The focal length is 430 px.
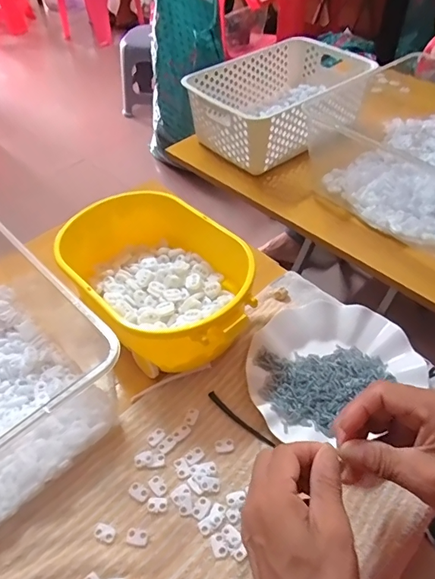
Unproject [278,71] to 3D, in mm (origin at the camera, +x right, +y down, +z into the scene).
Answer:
(123, -440, 874)

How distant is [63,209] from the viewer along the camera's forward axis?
1.839 meters

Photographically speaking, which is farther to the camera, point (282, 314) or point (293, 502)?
point (282, 314)

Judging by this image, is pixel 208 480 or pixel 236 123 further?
pixel 236 123

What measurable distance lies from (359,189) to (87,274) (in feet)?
1.402

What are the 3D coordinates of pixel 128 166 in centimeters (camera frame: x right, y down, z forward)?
(-37.8, -51.9, 183.2)

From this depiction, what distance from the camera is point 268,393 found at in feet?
1.468

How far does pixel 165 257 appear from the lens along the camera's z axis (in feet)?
1.846

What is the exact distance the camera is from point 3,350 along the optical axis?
497 mm

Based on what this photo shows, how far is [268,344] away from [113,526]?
23.6cm

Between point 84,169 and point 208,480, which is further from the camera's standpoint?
point 84,169

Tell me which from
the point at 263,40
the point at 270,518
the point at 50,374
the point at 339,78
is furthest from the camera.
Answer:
the point at 263,40

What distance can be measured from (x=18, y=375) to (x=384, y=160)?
2.095ft

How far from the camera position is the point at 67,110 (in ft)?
7.286

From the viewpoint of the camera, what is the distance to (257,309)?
1.789ft

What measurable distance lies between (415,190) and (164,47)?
987 millimetres

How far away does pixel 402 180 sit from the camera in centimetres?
67.5

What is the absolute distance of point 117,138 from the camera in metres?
1.937

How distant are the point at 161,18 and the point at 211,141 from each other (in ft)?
2.319

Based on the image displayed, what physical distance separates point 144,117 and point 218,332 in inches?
69.48

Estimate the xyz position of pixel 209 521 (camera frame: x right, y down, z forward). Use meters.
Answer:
(-0.007, 0.206, 0.383)

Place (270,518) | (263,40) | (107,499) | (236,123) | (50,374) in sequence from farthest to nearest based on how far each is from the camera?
1. (263,40)
2. (236,123)
3. (50,374)
4. (107,499)
5. (270,518)

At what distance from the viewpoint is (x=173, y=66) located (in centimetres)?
135.0
